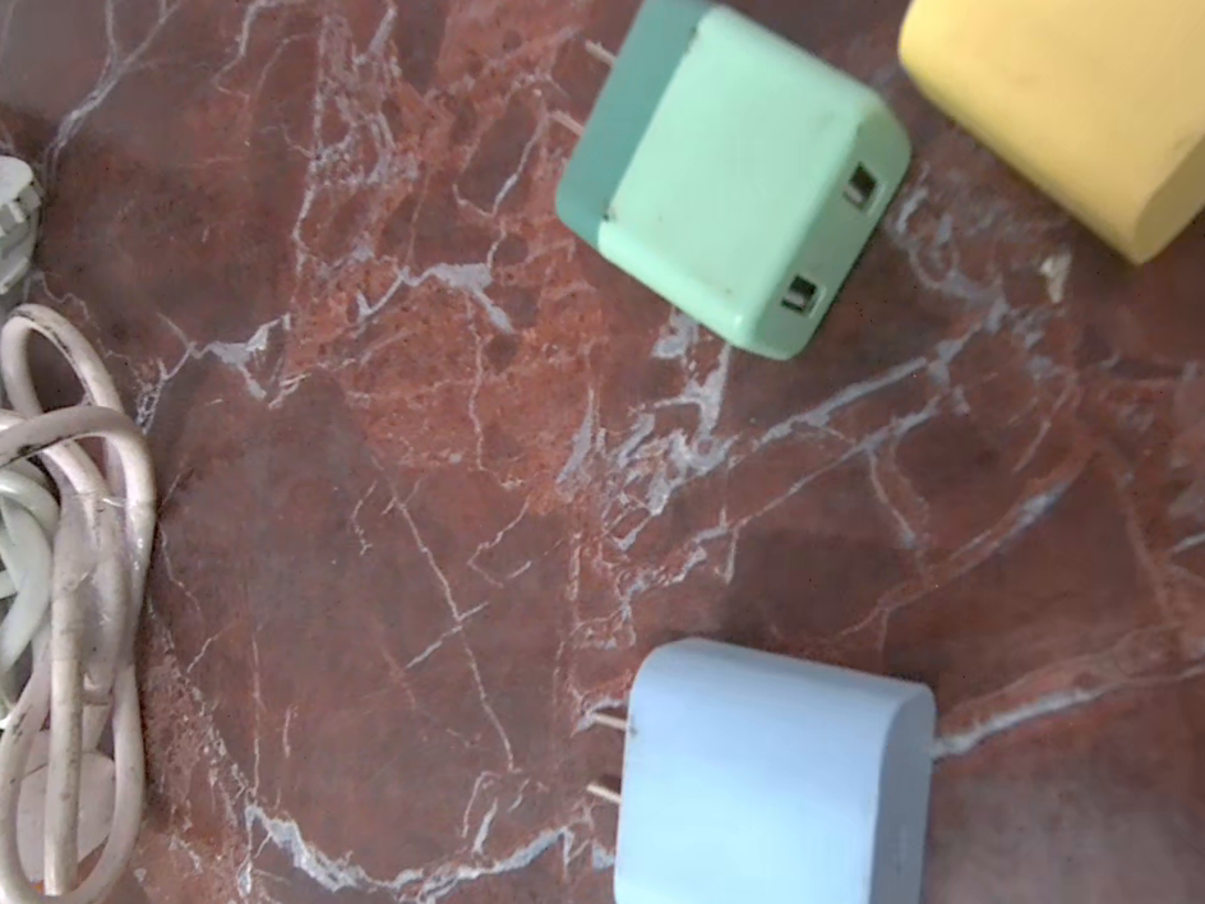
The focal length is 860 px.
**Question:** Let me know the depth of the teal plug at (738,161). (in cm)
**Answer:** 13.2

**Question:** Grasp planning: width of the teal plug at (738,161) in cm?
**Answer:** 4.9

